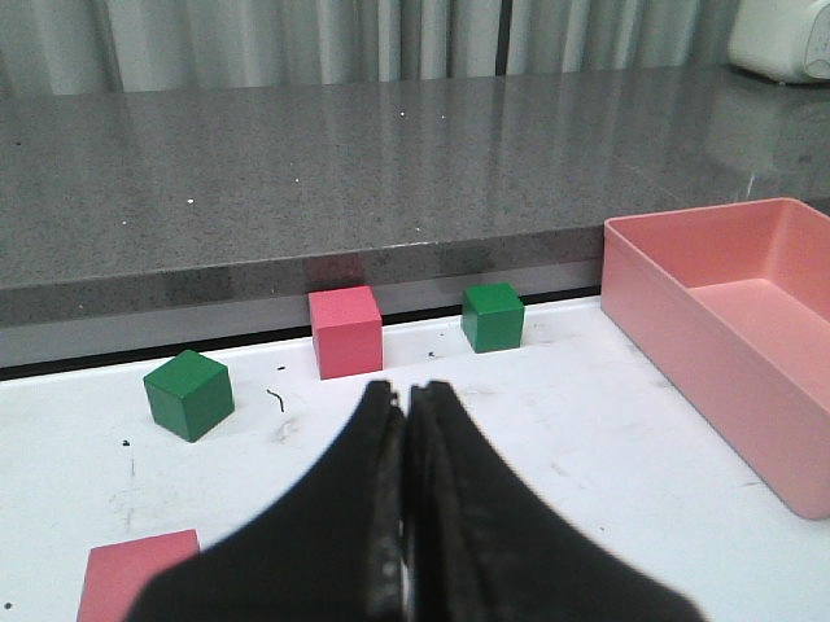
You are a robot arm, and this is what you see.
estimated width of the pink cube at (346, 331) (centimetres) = 6.1
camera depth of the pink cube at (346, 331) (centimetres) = 57.1
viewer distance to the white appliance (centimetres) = 113.0
